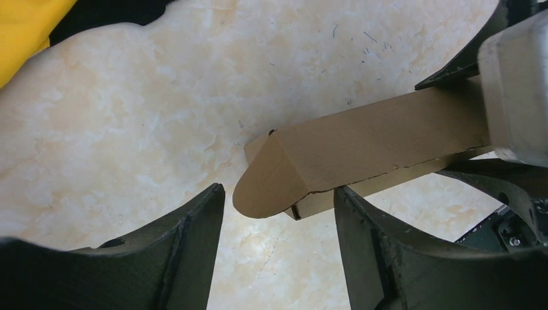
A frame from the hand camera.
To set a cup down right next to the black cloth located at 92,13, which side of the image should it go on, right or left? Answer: left
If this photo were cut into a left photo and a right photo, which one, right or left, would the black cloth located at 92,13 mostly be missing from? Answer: right
